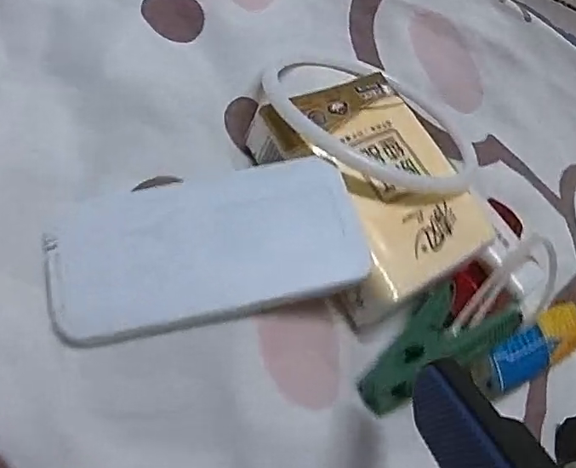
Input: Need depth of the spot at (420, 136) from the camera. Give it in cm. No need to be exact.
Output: 17 centimetres.
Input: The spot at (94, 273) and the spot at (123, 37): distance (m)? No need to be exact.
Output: 0.09 metres.
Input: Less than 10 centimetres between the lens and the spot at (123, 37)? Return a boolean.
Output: False
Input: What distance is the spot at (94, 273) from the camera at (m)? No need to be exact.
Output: 0.13 metres.
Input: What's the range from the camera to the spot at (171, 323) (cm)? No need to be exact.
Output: 13 centimetres.
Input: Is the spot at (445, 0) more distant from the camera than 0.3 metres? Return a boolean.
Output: False
